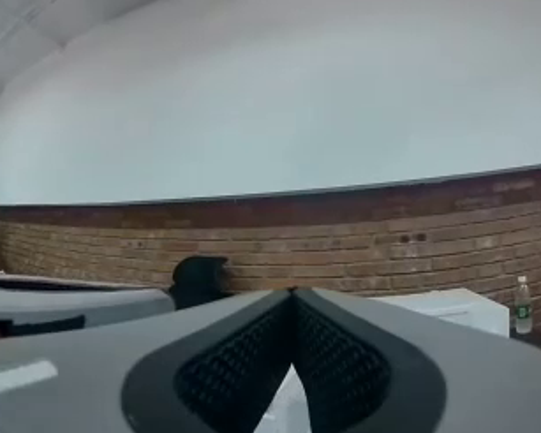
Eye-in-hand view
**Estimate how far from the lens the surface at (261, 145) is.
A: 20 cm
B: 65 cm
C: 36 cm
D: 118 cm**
D

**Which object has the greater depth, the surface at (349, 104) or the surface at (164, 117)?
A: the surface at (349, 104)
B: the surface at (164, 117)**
B

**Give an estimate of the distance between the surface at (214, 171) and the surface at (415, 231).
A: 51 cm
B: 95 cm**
B

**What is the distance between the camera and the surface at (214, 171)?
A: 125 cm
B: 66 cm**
A

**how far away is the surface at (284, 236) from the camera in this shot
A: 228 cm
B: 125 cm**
B

